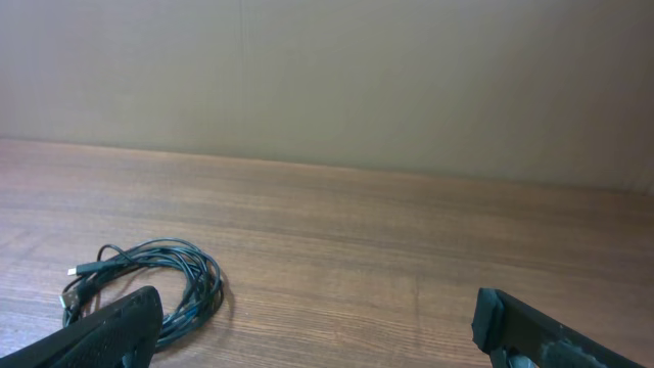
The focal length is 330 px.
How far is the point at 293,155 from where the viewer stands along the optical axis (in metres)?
0.646

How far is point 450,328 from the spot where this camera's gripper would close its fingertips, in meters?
0.266

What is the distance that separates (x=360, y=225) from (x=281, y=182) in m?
0.171

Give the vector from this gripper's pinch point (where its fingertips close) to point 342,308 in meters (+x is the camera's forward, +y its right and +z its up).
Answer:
(0.232, 0.019, -0.089)

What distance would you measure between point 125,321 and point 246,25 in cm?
56.6

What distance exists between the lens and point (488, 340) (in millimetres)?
91

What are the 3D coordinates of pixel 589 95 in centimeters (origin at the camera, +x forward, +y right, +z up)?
(53.5, 43.3, 14.3)

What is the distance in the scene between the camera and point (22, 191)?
0.503 meters

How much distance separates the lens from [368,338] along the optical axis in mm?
297

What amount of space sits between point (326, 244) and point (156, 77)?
0.458m

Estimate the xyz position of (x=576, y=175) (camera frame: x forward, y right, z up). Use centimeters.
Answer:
(59.4, 45.9, 1.5)

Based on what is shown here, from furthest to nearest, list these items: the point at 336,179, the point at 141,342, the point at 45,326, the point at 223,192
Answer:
the point at 336,179 → the point at 223,192 → the point at 45,326 → the point at 141,342

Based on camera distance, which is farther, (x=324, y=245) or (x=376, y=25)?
(x=376, y=25)

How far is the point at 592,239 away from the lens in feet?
1.467

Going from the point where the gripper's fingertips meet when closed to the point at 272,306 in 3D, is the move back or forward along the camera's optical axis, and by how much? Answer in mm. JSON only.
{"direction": "forward", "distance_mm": 232}

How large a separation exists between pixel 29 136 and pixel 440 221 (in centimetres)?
84.1

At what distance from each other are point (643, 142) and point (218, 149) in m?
0.758

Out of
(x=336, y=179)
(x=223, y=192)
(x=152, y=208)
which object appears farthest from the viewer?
(x=336, y=179)

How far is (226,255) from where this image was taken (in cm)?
39.2

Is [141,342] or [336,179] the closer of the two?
[141,342]

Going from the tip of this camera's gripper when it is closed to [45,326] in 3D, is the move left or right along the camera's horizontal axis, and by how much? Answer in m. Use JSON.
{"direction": "left", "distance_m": 0.249}

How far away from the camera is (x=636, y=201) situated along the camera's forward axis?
552mm

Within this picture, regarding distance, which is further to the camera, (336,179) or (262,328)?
(336,179)

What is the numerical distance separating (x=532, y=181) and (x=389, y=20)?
1.276 feet

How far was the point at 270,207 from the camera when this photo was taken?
49.3 cm

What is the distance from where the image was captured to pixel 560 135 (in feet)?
1.862

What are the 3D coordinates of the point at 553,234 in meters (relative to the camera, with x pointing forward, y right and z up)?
(0.456, 0.319, -0.071)
